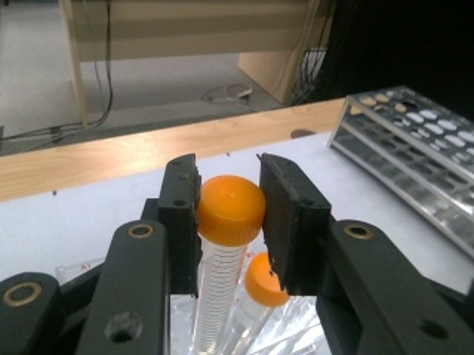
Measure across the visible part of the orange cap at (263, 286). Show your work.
Physical span ≈ 2.1 cm
Opposite edges: (251, 262), (274, 307)
Apparent span = √((274 − 251)² + (307 − 262)²) = 51 px
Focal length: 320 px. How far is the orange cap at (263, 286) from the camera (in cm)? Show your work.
Distance from the camera = focal length × physical span ÷ apparent span = 320 × 2.1 ÷ 51 = 13.2 cm
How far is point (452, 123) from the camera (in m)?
0.350
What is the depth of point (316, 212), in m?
0.076
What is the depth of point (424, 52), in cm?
107.7
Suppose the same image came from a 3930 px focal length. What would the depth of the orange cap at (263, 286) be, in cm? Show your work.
Distance from the camera = focal length × physical span ÷ apparent span = 3930 × 2.1 ÷ 51 = 161.8 cm
